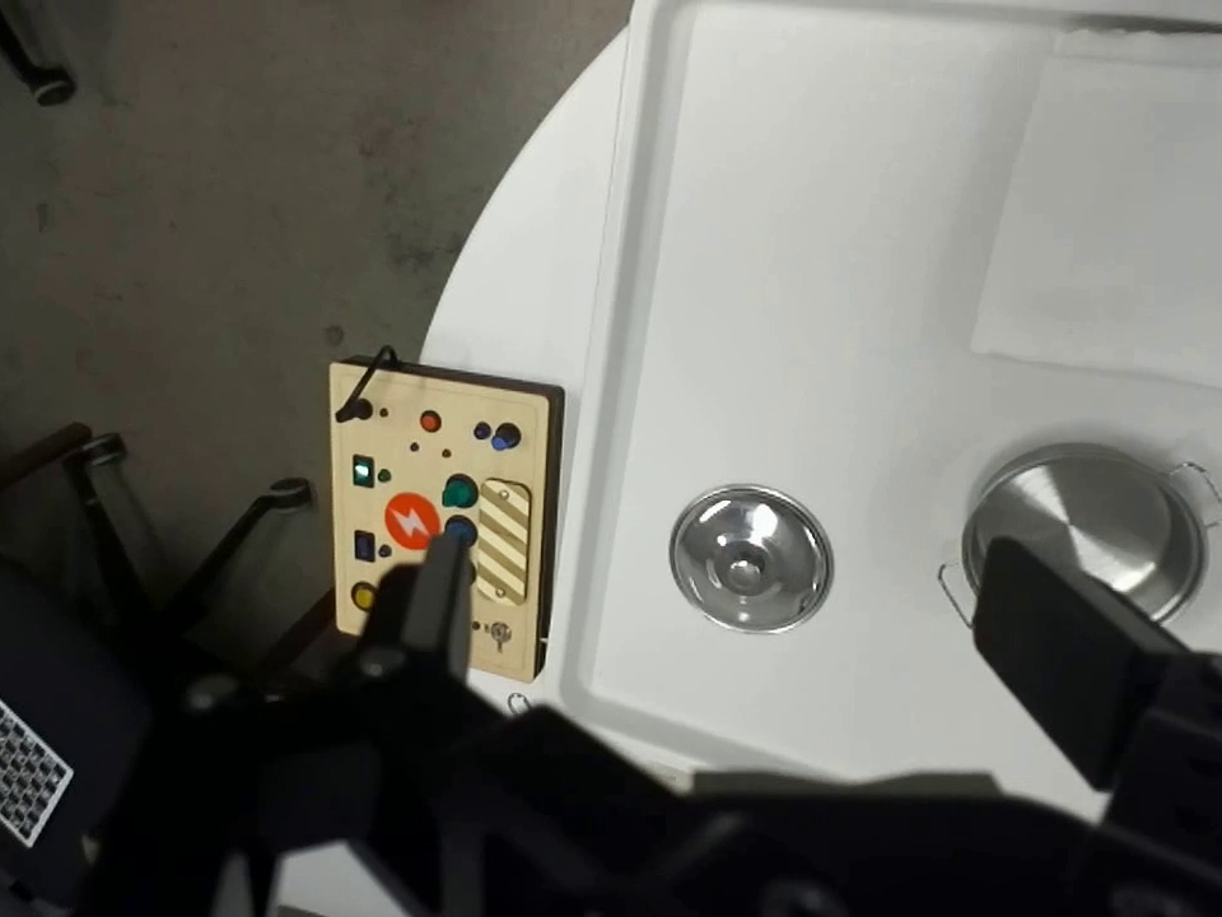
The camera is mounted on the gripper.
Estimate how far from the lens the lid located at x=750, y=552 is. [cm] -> Estimated at 55.2 cm.
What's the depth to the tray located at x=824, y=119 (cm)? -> Approximately 46.7 cm.
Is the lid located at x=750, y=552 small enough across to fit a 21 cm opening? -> yes
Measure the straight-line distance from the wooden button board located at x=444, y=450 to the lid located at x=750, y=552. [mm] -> I get 197 mm.
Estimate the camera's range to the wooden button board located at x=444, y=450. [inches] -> Close to 23.1 in.
